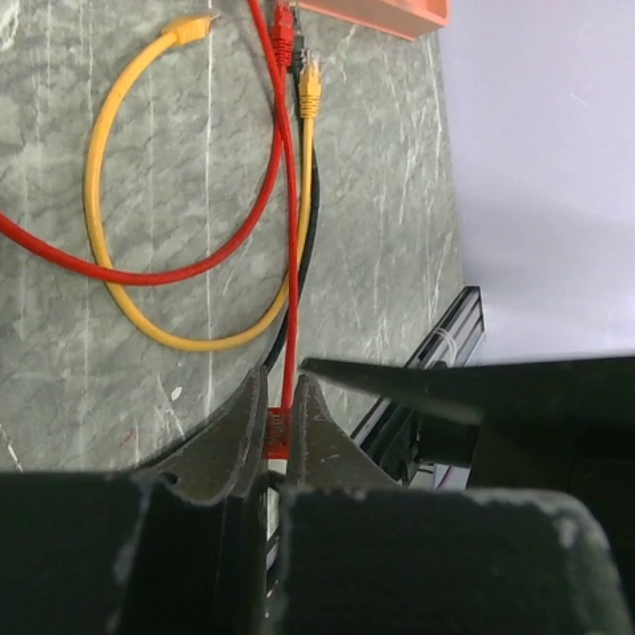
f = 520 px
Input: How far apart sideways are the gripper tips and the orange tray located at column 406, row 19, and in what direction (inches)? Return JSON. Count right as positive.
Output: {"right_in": 3.4}
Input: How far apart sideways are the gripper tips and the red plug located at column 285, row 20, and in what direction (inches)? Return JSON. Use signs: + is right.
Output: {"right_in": -0.5}
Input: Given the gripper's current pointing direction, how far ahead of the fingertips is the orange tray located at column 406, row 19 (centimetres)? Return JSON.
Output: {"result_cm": 41.2}
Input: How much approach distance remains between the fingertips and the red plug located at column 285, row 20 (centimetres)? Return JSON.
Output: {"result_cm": 27.0}
